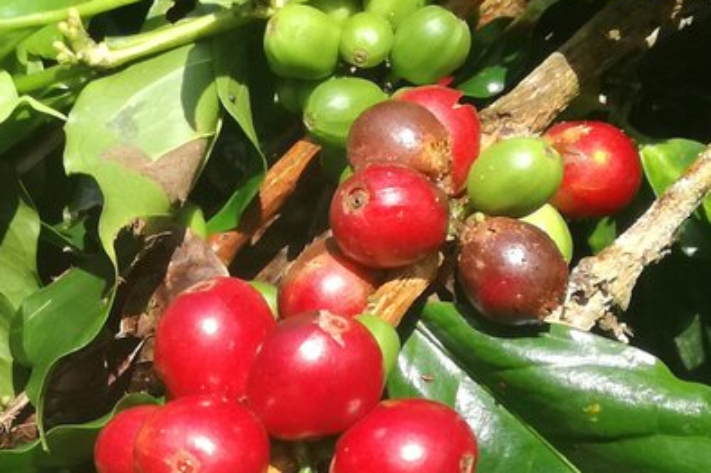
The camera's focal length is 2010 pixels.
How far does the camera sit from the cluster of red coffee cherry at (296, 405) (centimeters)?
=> 22.2 cm
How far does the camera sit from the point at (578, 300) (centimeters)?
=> 23.8 cm
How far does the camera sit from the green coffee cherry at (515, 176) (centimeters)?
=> 23.3 cm
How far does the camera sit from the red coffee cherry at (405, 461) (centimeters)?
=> 22.0 cm
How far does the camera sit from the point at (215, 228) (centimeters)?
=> 25.5 cm
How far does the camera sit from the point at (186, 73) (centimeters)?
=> 25.5 cm
